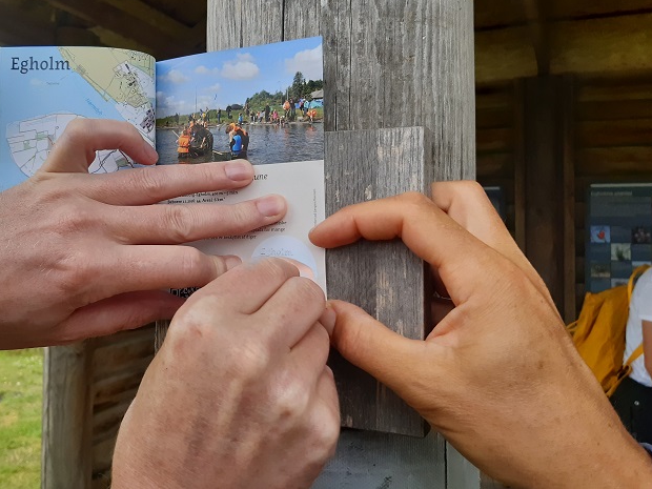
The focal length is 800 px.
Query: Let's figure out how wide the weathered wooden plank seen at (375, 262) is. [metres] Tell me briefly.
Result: Somewhere near 0.046 m.
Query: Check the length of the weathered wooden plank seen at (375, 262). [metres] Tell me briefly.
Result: My estimate is 0.143 m.
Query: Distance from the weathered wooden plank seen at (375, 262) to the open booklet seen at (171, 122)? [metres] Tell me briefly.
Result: 0.130 m or so.
